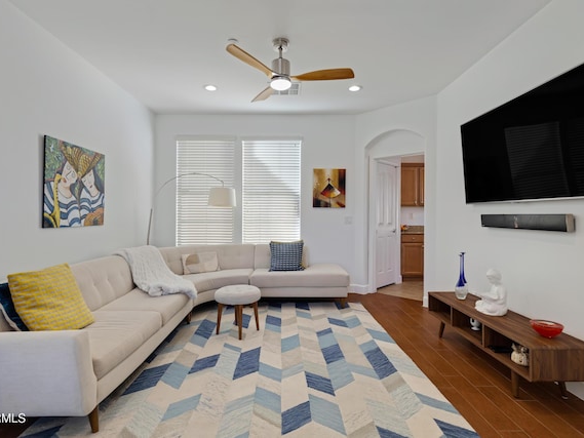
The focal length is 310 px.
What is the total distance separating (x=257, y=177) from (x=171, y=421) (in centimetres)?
381

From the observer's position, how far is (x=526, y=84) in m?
2.71

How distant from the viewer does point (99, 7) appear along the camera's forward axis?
2359mm

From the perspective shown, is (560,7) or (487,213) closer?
(560,7)

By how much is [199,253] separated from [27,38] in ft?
9.93

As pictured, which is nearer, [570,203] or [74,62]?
[570,203]

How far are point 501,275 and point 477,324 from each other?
1.65ft

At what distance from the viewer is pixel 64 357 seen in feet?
5.51

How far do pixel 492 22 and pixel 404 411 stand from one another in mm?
3100

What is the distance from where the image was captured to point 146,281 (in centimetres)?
345

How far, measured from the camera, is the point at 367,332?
11.3 feet

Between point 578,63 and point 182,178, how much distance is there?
15.9 ft

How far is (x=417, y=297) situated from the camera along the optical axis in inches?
197

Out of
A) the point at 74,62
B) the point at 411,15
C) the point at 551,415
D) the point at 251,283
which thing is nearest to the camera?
the point at 551,415

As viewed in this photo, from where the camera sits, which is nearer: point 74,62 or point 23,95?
point 23,95

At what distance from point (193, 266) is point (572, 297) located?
4.03 meters

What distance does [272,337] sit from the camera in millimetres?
3246

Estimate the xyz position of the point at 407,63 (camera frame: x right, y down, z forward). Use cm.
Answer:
(122, -165, 336)

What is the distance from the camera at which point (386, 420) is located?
78.6 inches

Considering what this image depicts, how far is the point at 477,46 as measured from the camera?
3.05 m

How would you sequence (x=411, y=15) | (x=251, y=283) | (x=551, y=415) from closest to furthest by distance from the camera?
(x=551, y=415)
(x=411, y=15)
(x=251, y=283)

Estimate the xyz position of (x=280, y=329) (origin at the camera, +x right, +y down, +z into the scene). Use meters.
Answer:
(-0.13, 1.23, 3.48)

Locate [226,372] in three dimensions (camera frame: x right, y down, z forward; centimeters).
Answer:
(-54, 126, 254)
